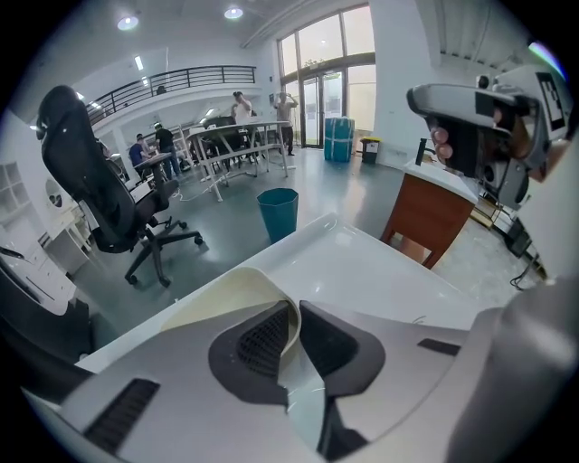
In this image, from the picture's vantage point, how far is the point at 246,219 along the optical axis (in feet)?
3.643

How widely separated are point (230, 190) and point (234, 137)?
0.836 meters

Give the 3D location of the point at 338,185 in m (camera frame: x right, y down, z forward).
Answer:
(0.586, -0.589, 1.589)

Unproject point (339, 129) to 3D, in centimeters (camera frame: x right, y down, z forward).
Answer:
(93.7, -201.7, 219.8)

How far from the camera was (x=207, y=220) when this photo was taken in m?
1.147

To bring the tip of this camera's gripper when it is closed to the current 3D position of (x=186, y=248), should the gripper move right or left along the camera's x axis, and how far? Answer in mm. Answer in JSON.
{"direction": "left", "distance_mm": 795}

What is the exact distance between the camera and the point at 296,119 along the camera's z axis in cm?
397.2

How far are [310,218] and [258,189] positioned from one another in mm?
863

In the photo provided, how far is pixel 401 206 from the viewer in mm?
640

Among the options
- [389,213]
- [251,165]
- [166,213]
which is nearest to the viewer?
[389,213]

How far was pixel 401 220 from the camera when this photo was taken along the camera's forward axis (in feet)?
2.207

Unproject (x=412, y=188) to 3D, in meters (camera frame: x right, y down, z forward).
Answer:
(0.627, -0.233, 0.555)

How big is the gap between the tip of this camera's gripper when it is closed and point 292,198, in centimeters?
72.2

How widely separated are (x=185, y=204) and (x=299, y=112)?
4644 mm

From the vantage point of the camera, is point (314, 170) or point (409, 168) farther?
point (314, 170)

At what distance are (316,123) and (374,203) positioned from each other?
3.939m

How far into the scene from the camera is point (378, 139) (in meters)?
2.141

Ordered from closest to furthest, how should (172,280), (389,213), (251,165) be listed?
(172,280)
(389,213)
(251,165)

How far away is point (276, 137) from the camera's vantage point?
15.054 feet

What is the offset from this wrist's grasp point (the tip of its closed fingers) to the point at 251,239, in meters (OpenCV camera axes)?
(-0.288, -0.012, 0.812)

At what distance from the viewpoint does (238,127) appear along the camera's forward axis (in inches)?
49.16

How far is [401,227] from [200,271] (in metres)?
1.239

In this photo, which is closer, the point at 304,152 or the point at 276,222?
the point at 276,222

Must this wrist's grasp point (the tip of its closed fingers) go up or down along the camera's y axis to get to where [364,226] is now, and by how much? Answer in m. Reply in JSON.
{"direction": "up", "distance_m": 0.106}

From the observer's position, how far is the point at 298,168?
224.3cm

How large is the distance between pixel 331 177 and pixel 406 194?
1.365 meters

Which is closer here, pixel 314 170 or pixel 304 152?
pixel 314 170
